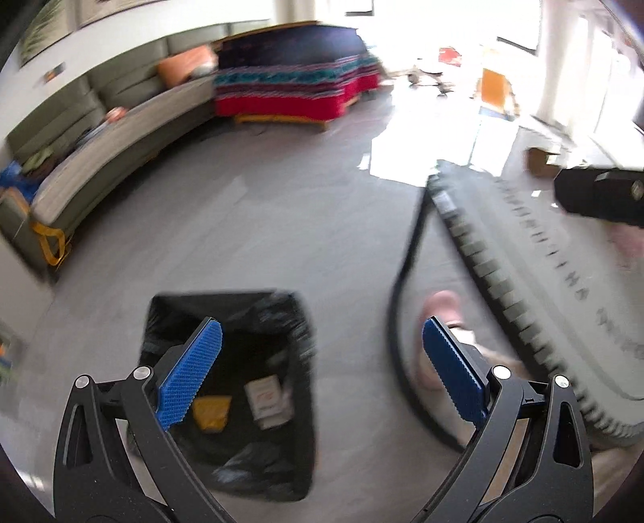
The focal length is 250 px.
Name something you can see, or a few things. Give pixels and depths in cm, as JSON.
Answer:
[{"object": "grey floor", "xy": [250, 225], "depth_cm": 84.7}, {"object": "white packet", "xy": [268, 398], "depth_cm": 42.2}, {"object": "yellow wrapper", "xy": [211, 410], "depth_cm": 41.2}]

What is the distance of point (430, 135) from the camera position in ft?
4.252

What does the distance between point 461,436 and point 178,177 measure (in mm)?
1561

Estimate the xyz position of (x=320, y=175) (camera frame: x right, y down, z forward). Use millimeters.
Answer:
(-14, -349, 1018)

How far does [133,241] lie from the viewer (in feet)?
2.776

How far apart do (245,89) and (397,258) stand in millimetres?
1318

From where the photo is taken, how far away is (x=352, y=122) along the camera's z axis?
1.408m

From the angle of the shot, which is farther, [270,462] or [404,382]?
[404,382]

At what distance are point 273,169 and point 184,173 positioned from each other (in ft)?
1.739

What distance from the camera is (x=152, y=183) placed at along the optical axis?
112.5cm

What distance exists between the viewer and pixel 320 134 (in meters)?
1.295

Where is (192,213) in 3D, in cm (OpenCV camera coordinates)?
(-54.3, -18.6, 92.3)

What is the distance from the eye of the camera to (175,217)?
2.999 feet

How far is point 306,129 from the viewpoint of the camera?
1348 mm

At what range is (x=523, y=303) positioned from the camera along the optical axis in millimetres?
158

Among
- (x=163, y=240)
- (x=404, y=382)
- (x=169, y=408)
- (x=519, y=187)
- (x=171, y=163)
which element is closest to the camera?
(x=169, y=408)

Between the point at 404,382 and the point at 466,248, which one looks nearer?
the point at 466,248

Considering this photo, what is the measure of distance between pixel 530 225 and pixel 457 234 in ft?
0.393
